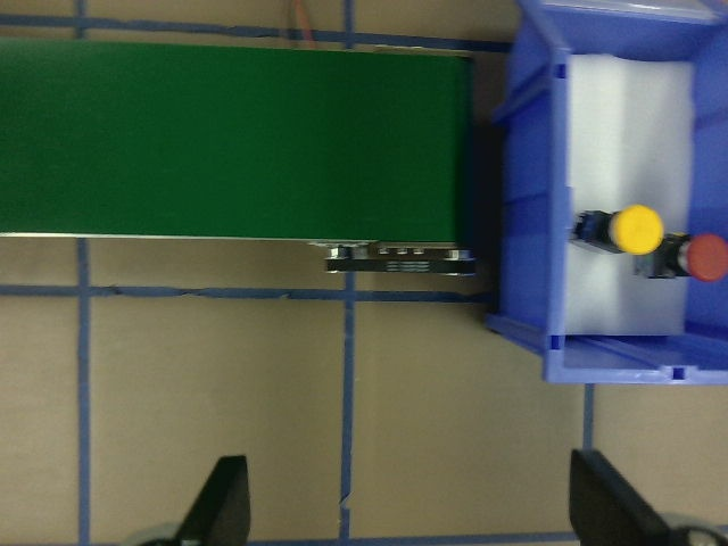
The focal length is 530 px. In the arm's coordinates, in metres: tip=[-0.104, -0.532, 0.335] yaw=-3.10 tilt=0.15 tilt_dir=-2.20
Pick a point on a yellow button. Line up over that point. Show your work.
Yellow button: pixel (635, 228)
Spot straight below the gripper: (348, 344)
Offset right in the picture: about 0.219 m
Offset up in the picture: about 0.096 m
Picture right, in the arm's axes = (cos(yaw), sin(yaw)) = (cos(-3.10), sin(-3.10)) = (-0.999, -0.042)
Picture up, in the arm's axes = (-sin(yaw), cos(yaw)) = (0.042, -0.999)
Move = offset right * picture right + offset up * picture up = 0.219 * (-0.999, -0.042) + 0.096 * (0.042, -0.999) = (-0.215, -0.105) m
Goal = tip + move = (-0.104, -0.532) + (-0.215, -0.105) = (-0.319, -0.637) m
Length of the move = sqrt((-0.215)^2 + (-0.105)^2) = 0.239 m
Lined up before the move (within 0.02 m)? 0.239 >= 0.02, so no
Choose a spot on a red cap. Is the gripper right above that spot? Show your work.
Red cap: pixel (709, 249)
Spot straight below the gripper: (348, 344)
Offset right in the picture: about 0.286 m
Offset up in the picture: about 0.079 m
Picture right, in the arm's axes = (cos(yaw), sin(yaw)) = (cos(-3.10), sin(-3.10)) = (-0.999, -0.042)
Picture up, in the arm's axes = (-sin(yaw), cos(yaw)) = (0.042, -0.999)
Move = offset right * picture right + offset up * picture up = 0.286 * (-0.999, -0.042) + 0.079 * (0.042, -0.999) = (-0.282, -0.091) m
Goal = tip + move = (-0.104, -0.532) + (-0.282, -0.091) = (-0.386, -0.623) m
Length of the move = sqrt((-0.282)^2 + (-0.091)^2) = 0.296 m
Lined up (within 0.02 m)? 0.296 >= 0.02, so no
